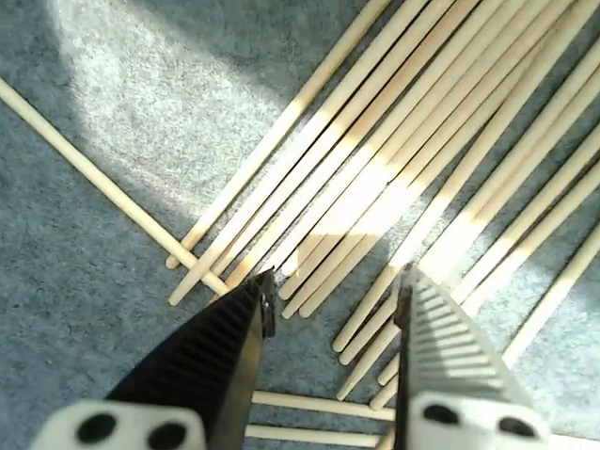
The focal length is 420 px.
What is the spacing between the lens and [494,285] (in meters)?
0.19

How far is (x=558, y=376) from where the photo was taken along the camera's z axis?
0.652ft

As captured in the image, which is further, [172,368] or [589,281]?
[589,281]

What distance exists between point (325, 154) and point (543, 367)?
0.14 meters

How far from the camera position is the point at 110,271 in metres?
0.20

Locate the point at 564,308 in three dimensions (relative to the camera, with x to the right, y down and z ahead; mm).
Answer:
(118, 37, 191)

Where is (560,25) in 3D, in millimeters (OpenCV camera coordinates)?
(99, -76, 161)

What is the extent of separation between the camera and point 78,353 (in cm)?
21.8

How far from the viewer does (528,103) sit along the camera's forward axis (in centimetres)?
17.2

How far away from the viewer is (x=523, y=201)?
18.2cm

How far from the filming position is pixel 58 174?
0.639 feet

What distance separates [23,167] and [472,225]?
20.4 centimetres

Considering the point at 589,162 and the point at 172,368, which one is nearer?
the point at 172,368

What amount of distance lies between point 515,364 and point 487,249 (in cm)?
5.8

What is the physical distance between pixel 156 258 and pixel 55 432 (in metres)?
0.14

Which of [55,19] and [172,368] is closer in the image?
[172,368]

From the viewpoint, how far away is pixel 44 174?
0.642 ft
